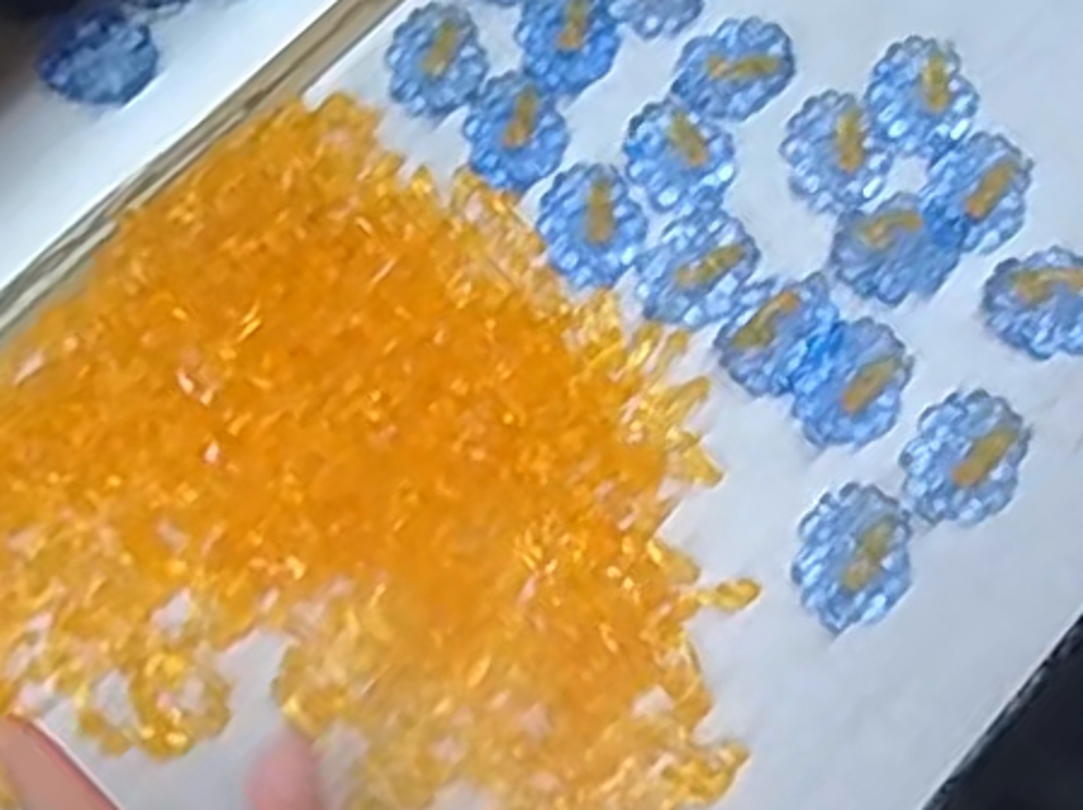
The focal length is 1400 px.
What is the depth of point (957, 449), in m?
0.39
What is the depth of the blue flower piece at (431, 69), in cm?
44.1
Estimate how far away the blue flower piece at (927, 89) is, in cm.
42.6
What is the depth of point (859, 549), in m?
0.38
